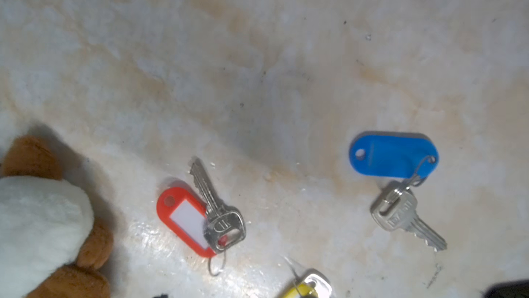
What's the real length of the blue tag at (381, 155), longest dimension?
Looks like 5.0 cm.
depth of the silver key at (223, 228)
Depth: 15.1 cm.
